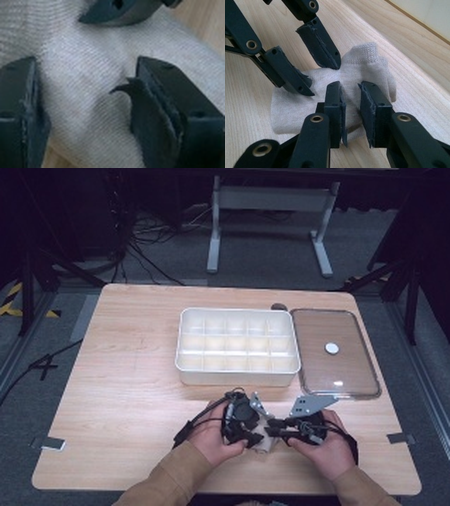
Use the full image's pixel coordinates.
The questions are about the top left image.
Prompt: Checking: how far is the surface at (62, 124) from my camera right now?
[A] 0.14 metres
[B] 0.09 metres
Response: B

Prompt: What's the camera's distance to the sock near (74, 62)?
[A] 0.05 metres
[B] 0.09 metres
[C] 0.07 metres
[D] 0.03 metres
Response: B

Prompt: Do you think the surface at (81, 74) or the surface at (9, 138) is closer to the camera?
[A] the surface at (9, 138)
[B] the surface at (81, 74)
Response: A

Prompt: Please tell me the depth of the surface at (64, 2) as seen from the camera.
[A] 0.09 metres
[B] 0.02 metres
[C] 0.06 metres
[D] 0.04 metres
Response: A

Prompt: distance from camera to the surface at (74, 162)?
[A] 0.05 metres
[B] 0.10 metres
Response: B

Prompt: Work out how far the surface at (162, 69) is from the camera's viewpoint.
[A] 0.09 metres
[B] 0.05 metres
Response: A

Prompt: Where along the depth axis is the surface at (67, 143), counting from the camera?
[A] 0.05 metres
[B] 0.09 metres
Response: B

